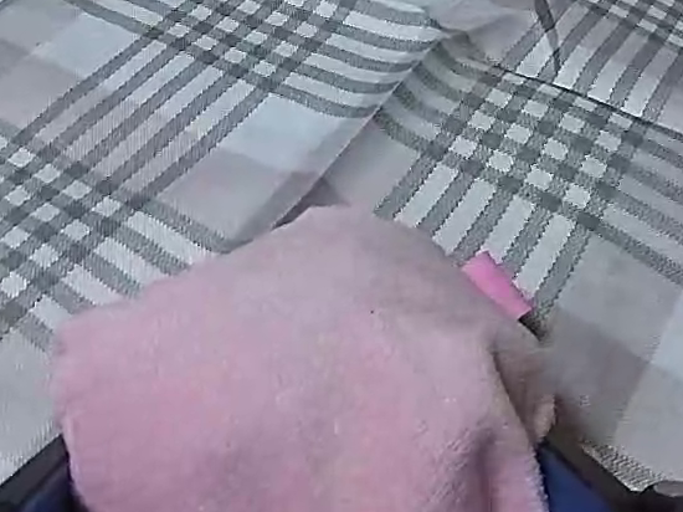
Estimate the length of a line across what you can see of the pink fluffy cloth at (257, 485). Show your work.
Real size ~ 5.7 cm
Opposite edges: (86, 508), (533, 449)
Size in pixels = sqrt((533 - 86)**2 + (508 - 449)**2) = 451 px
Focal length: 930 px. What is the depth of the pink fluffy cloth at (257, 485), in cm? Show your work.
Depth = focal length * real size / size in pixels = 930 * 5.7 / 451 = 11.8 cm
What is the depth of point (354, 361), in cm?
11.4
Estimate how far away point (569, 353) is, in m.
0.19
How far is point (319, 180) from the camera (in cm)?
22.2
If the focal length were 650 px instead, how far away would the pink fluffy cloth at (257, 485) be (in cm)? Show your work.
Depth = focal length * real size / size in pixels = 650 * 5.7 / 451 = 8.2 cm
